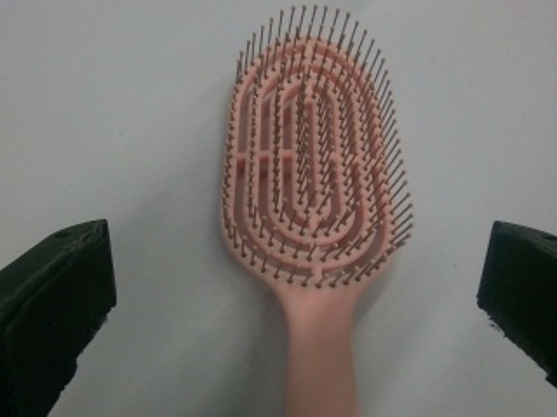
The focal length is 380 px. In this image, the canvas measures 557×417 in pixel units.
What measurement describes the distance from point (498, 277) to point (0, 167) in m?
0.19

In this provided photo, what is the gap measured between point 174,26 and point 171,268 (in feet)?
0.44

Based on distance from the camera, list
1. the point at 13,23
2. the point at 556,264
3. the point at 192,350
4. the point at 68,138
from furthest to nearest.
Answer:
the point at 13,23
the point at 68,138
the point at 192,350
the point at 556,264

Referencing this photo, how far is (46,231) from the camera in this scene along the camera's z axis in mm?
151

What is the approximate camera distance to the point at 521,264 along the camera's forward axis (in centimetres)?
8.2

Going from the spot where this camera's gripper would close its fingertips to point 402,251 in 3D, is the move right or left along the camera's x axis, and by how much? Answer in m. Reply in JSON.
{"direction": "right", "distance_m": 0.047}

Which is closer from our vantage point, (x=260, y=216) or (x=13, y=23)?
(x=260, y=216)

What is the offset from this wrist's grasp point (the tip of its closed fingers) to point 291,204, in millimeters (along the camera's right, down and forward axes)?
(0, -9, 37)

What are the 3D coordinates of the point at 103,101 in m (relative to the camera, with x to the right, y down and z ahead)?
(-0.085, -0.052, 0.179)

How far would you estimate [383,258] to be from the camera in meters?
0.14

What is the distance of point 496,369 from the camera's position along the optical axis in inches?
5.67

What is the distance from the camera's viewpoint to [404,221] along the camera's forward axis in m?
0.15

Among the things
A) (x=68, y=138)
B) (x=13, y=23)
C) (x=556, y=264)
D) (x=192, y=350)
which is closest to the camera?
(x=556, y=264)

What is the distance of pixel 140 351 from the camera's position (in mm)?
136

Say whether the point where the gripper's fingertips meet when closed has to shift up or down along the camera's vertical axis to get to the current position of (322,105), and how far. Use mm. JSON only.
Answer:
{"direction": "up", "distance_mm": 53}

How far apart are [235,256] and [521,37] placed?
0.676 ft

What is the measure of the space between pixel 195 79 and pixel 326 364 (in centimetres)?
14.5

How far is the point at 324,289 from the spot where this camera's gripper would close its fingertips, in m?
0.03

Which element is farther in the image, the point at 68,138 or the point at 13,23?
the point at 13,23

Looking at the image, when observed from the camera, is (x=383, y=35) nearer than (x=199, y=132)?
No

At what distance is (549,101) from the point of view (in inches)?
7.85

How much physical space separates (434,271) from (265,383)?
0.266ft

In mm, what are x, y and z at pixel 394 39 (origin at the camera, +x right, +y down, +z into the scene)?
(63, -93, 209)

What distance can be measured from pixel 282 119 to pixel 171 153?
0.05 metres

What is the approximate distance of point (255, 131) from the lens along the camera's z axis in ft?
0.54

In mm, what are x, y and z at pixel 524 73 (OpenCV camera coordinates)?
(132, -72, 206)

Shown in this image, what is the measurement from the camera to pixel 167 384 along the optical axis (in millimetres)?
133
